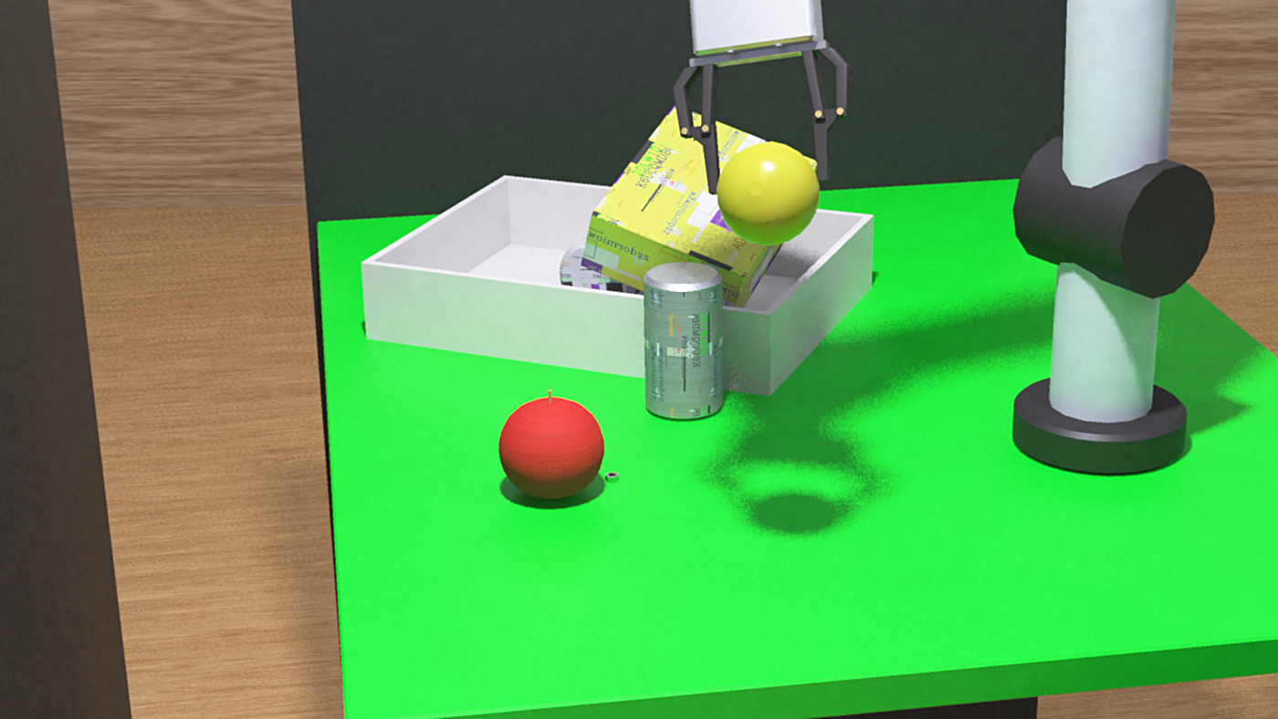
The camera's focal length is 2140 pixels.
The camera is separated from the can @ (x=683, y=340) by 1.78 m.
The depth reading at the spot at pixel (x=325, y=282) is 2.15 m.
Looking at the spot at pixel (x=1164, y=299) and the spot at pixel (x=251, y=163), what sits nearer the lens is the spot at pixel (x=1164, y=299).
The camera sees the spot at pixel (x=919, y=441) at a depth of 1.76 m.
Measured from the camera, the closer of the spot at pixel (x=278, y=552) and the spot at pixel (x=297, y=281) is the spot at pixel (x=278, y=552).
